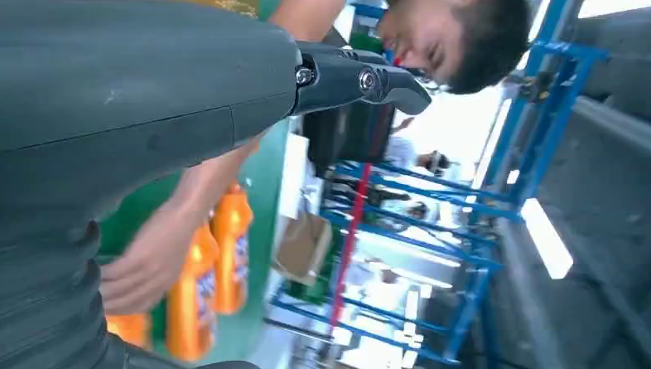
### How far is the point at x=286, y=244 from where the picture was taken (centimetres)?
That's 119.1 cm.

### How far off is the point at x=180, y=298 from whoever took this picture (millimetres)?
It's roughly 567 mm from the lens.

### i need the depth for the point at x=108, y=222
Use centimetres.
Roughly 44.5 cm.

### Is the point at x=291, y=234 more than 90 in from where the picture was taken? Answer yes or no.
No.

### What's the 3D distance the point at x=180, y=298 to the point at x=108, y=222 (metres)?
I get 0.184 m.

